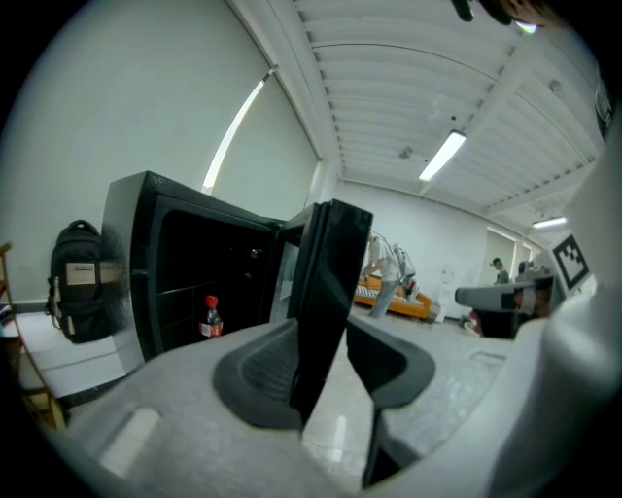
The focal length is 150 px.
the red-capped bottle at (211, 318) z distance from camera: 28.9 centimeters
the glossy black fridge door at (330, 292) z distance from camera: 10.8 centimeters
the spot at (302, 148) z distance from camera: 185.5 centimeters
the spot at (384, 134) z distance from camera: 176.1 centimeters
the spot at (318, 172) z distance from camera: 246.6 centimeters
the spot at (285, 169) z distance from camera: 166.1 centimeters
